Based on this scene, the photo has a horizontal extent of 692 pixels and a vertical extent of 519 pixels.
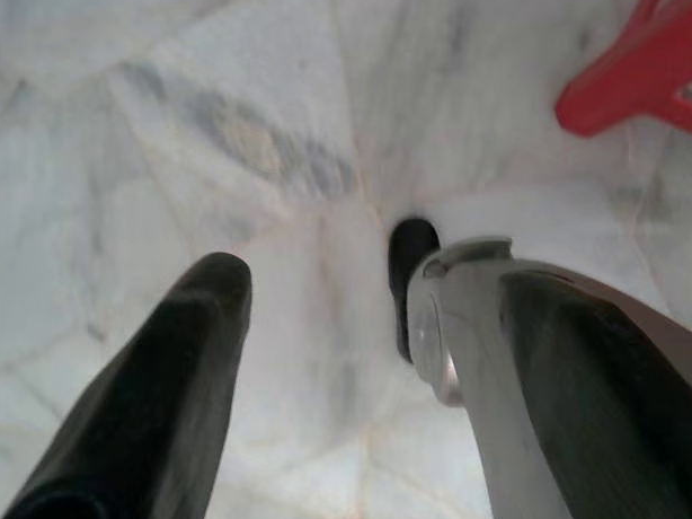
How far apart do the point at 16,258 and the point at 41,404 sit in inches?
8.60

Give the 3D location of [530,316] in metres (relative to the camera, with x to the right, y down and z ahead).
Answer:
(0.035, 0.011, 0.087)

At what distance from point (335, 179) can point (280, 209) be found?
0.286ft

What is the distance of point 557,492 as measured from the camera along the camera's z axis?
8.0 centimetres

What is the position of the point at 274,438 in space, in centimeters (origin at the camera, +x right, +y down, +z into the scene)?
(-10.0, 24.8, 63.1)

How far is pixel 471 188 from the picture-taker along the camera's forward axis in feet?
2.03

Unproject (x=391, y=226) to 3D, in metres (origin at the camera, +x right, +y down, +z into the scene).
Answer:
(0.062, -0.045, 0.625)

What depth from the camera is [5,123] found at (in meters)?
0.67

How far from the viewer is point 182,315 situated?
71mm

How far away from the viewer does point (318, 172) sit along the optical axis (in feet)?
2.08

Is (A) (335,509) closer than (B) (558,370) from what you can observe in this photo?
No

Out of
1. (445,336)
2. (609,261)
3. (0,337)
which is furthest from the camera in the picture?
(0,337)

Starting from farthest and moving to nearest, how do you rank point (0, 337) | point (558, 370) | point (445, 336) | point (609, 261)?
1. point (0, 337)
2. point (609, 261)
3. point (445, 336)
4. point (558, 370)

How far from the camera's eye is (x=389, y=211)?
0.63 metres

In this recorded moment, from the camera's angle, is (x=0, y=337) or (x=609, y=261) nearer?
(x=609, y=261)

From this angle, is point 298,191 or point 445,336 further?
point 298,191

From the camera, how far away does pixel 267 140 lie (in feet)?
2.09

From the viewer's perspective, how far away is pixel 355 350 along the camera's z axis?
0.62m

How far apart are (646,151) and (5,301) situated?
0.94 metres

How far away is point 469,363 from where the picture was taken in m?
0.13

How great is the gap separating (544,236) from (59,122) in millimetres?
715

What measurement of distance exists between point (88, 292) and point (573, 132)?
717 mm

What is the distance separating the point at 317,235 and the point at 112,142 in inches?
13.04
